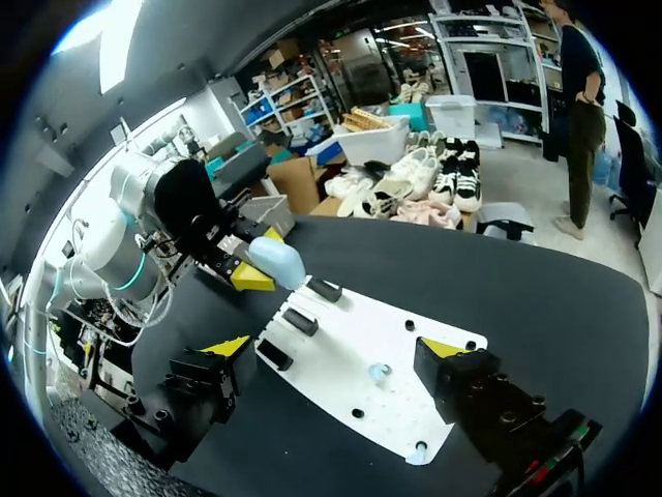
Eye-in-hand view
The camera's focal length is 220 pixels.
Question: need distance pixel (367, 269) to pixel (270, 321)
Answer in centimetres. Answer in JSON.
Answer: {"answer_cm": 18.1}

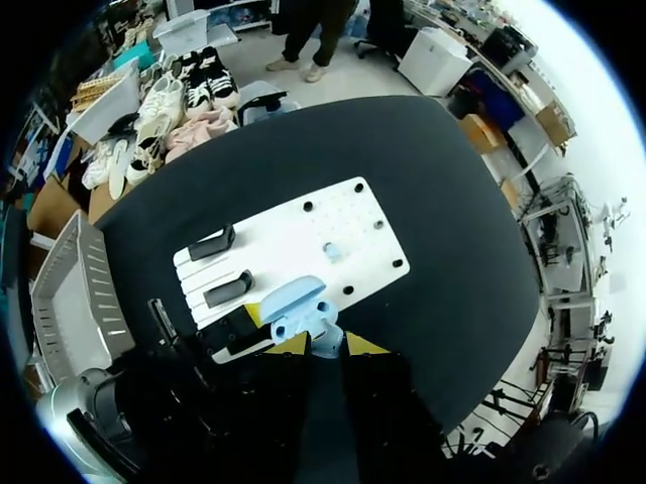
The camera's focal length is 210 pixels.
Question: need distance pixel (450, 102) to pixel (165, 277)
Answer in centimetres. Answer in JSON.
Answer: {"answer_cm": 260.6}

